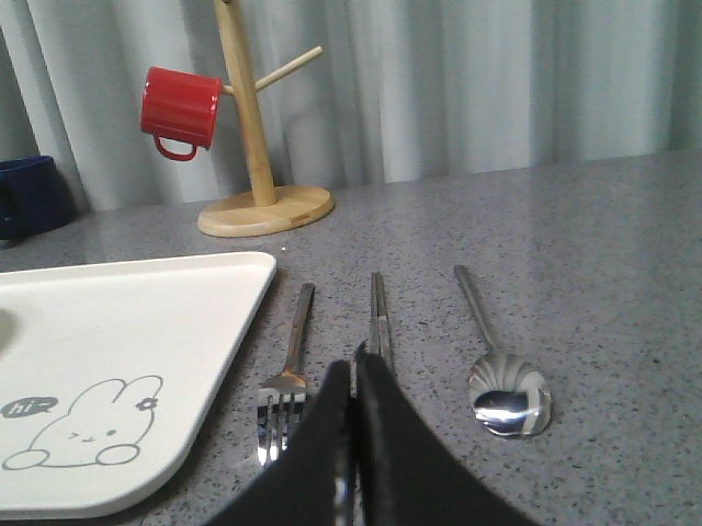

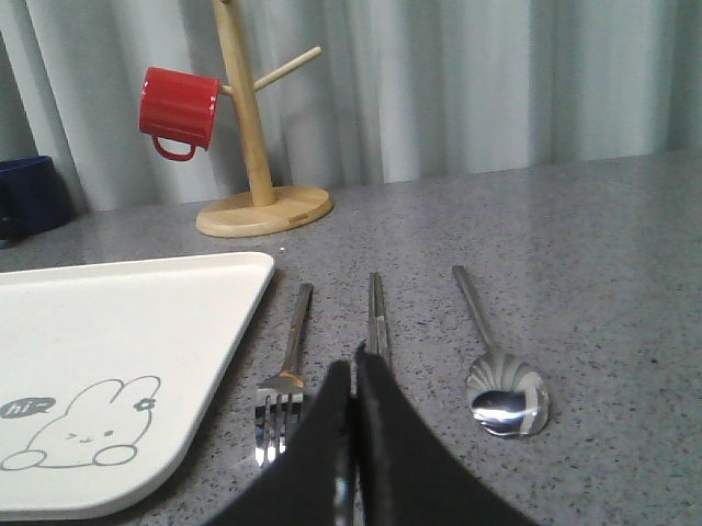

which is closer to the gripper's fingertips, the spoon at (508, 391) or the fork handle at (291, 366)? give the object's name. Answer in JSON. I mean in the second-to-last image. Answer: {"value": "spoon"}
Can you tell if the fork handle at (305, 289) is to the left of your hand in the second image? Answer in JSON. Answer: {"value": true}
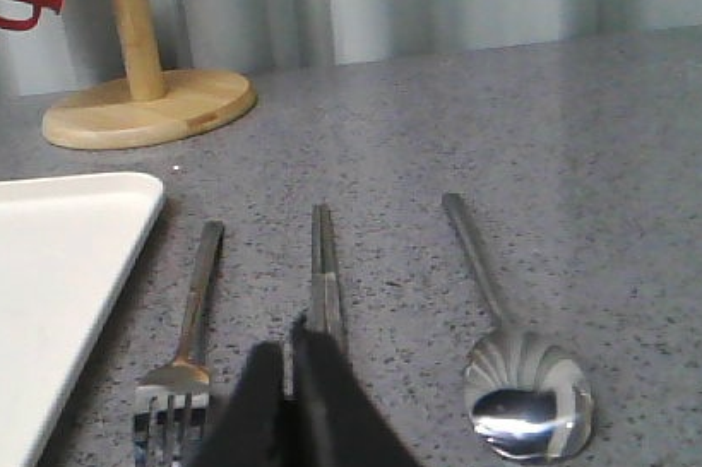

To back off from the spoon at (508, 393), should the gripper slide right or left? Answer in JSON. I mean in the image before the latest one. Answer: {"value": "left"}
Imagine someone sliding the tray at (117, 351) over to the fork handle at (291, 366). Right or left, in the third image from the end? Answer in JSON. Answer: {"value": "right"}
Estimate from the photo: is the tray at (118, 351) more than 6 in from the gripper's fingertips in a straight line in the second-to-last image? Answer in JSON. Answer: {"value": true}
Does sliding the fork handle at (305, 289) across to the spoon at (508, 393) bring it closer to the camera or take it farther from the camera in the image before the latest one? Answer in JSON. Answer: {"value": "closer"}
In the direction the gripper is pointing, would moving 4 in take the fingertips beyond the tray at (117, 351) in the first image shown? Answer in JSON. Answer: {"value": false}
